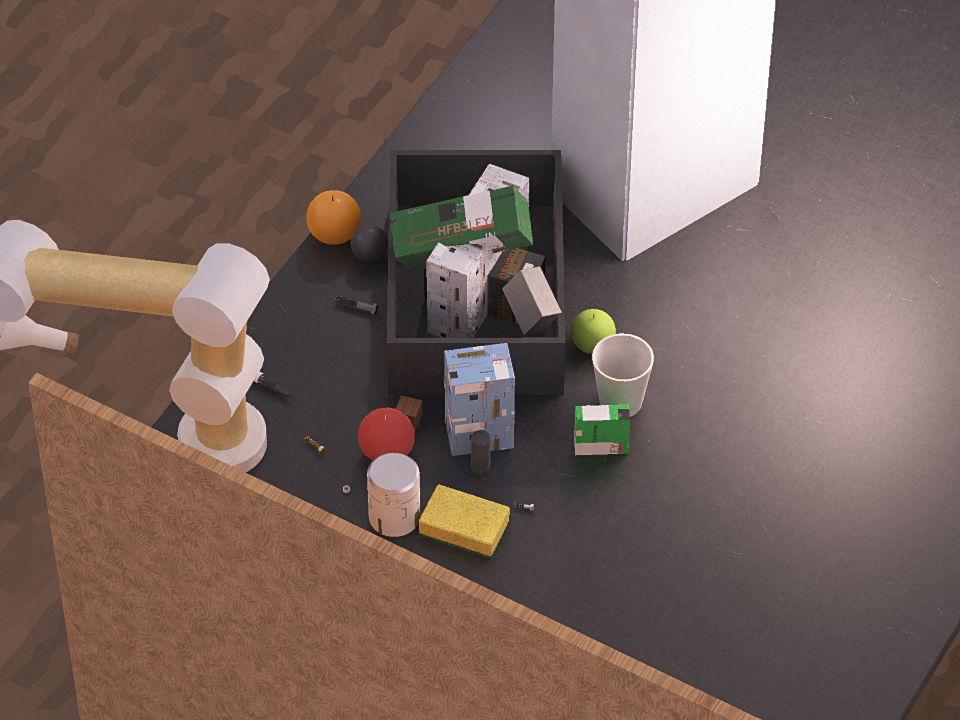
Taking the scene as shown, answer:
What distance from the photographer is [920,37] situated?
19.067ft

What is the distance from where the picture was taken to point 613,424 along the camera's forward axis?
5222mm

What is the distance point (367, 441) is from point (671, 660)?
1.815 feet

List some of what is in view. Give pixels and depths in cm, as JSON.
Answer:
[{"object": "bolt", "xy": [358, 304], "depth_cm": 544.2}, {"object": "cylinder", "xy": [480, 451], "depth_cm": 521.3}]

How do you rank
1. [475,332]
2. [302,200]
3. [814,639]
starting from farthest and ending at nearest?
[302,200]
[475,332]
[814,639]

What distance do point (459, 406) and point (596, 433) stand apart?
8.21 inches

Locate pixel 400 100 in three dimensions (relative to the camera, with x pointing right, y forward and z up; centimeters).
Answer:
(-15.4, 699.4, 50.3)

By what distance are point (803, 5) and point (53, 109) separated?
1.76 meters

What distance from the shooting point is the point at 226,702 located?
5253 millimetres

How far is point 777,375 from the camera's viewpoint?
211.44 inches

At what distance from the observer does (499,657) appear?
15.603 feet

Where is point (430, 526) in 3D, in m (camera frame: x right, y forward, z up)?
(-0.071, 5.154, -0.238)

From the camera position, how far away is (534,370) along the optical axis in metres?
5.30

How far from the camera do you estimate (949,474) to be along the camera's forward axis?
17.238ft

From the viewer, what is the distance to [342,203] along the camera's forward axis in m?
5.49

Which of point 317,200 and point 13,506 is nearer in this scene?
point 317,200

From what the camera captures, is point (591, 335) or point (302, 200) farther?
point (302, 200)

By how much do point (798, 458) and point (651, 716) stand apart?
733 millimetres
